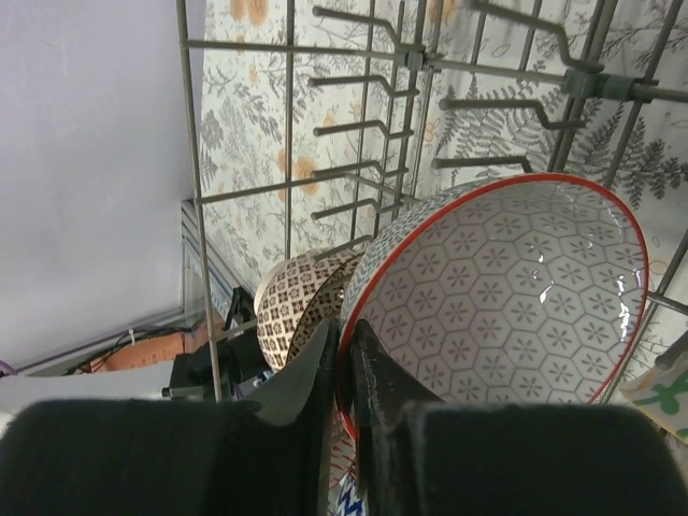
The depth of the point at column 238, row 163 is 0.545 m.
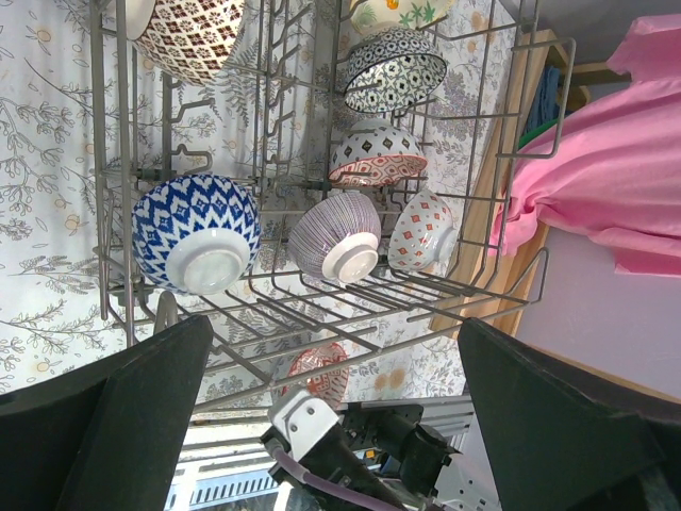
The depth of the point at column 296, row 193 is 0.509 m.
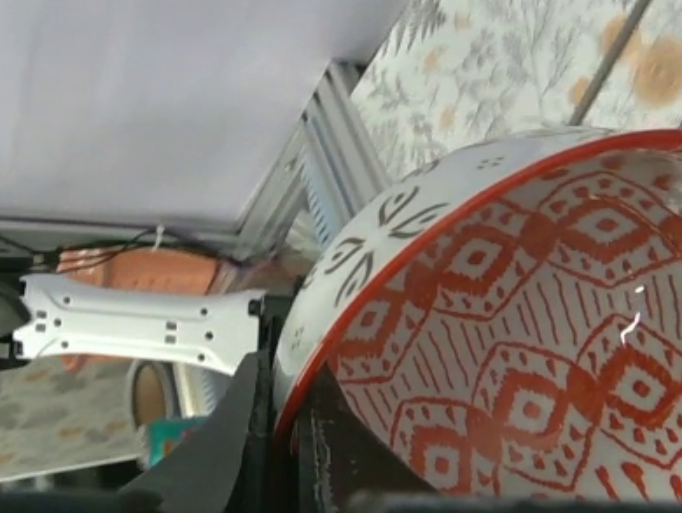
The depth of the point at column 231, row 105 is 0.741 m.
